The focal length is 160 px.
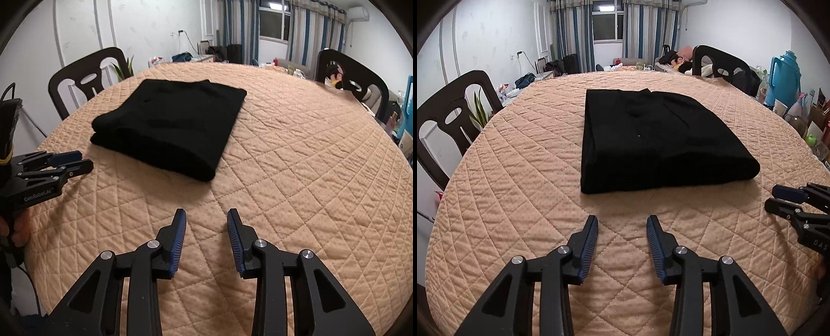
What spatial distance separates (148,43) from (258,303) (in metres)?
2.335

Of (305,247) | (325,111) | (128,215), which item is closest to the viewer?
(305,247)

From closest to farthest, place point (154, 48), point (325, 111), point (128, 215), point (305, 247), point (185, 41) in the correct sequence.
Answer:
point (305, 247)
point (128, 215)
point (325, 111)
point (154, 48)
point (185, 41)

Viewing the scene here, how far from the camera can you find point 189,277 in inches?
3.82

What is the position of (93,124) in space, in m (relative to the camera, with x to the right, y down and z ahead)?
(-0.167, -0.074, 0.188)

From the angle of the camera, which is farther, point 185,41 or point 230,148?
point 185,41

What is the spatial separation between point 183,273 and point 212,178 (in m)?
0.087

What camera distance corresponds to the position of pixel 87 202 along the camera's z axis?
0.459 ft

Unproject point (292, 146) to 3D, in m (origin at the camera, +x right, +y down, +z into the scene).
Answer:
(0.114, -0.035, 0.183)

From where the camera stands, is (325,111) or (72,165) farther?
(325,111)

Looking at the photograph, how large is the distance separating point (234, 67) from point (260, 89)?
248 millimetres

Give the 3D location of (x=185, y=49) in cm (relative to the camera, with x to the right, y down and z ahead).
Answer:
(-35.0, -215.8, 213.3)

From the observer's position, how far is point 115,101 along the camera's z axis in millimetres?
326

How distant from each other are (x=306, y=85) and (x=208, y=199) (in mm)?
493

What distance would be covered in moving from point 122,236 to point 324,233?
18.2 cm

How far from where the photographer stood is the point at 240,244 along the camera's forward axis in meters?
0.078

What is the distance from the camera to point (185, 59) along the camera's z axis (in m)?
1.867

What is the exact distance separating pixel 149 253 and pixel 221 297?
0.062 m

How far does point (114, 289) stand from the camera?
50mm

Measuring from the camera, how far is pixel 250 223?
123 mm

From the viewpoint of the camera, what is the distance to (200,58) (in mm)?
2145

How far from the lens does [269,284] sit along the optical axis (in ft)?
0.164

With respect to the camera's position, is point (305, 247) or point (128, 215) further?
point (128, 215)
